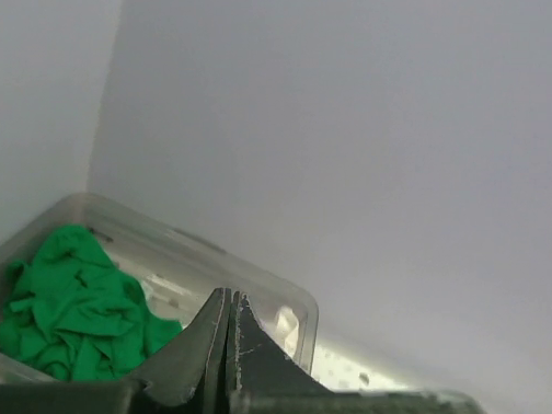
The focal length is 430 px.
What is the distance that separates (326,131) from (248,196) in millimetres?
150

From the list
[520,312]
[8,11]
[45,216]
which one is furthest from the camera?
[520,312]

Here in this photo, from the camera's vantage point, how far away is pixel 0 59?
0.385 m

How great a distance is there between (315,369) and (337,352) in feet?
0.207

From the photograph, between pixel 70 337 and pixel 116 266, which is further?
pixel 116 266

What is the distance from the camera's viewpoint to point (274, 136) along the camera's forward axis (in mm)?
577

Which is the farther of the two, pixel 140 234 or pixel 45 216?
pixel 140 234

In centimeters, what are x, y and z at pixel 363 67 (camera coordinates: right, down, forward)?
(10.2, -16.4, 51.6)

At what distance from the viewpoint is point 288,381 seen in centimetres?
7.4

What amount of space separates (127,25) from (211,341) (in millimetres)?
550

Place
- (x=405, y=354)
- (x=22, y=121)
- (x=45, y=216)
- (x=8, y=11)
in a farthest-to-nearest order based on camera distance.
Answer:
1. (x=405, y=354)
2. (x=45, y=216)
3. (x=22, y=121)
4. (x=8, y=11)

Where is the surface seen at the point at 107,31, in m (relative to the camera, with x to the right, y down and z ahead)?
(-0.212, -0.221, 0.537)

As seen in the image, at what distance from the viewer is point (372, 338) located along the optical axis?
715mm

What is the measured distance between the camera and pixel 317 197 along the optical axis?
607 millimetres

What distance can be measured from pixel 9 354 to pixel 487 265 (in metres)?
0.630

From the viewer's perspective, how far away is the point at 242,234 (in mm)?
662

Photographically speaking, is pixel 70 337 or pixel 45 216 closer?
pixel 70 337

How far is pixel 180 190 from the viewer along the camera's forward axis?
0.644m

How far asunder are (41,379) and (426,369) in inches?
23.50

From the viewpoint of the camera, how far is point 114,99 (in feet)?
1.950

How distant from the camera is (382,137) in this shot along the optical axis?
0.550 metres

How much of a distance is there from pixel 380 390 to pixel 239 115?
471mm

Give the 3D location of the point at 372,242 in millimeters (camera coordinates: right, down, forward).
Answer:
(140, 52, 626)
